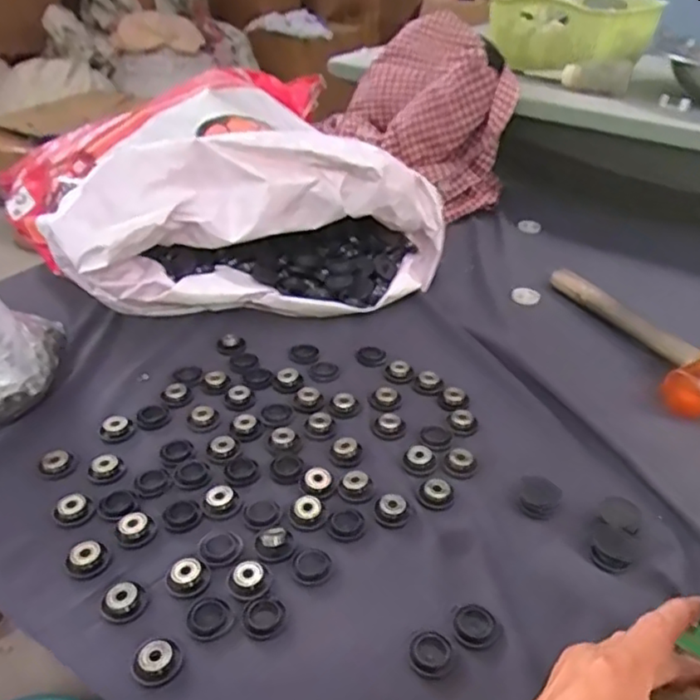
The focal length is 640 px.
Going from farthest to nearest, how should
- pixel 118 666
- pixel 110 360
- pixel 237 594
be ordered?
pixel 110 360 > pixel 237 594 > pixel 118 666

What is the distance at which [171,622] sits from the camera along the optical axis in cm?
45.2

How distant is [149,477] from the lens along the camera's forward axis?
56.6cm

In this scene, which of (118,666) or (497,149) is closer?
(118,666)

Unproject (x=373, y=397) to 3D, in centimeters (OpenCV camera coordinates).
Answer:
(2.4, 5.0, 66.8)

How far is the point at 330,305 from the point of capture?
78.1cm

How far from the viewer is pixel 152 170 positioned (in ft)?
2.388

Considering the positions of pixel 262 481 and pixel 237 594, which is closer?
pixel 237 594

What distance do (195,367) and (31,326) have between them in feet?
0.613

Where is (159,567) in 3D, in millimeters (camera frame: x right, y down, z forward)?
(-149, 169, 487)

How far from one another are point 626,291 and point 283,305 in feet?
1.868

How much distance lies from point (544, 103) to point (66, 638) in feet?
3.024

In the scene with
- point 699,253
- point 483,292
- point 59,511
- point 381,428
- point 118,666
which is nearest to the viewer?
point 118,666

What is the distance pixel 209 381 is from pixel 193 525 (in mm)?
193

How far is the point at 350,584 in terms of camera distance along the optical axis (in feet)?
1.575

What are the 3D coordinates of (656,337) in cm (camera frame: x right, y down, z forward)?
(34.8, -1.4, 72.5)

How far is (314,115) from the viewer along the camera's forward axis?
3.819 feet

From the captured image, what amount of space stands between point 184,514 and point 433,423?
0.253 m

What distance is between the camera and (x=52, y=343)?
2.332ft

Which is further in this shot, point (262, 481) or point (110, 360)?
point (110, 360)

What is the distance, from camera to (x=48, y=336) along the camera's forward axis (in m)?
0.705

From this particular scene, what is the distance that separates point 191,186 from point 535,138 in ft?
1.802

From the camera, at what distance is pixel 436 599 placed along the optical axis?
469 millimetres
